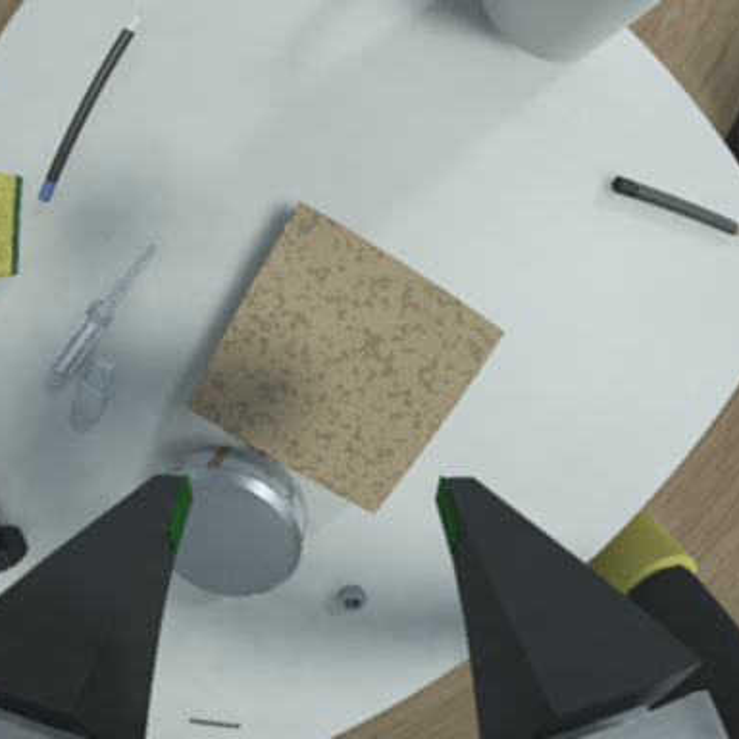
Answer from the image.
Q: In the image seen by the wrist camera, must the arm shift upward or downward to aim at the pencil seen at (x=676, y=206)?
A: Up.
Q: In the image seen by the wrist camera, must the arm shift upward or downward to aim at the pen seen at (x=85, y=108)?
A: Up.
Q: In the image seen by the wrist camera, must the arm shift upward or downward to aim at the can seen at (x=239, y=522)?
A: Down.
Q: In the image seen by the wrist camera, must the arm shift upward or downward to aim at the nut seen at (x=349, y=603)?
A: Down.
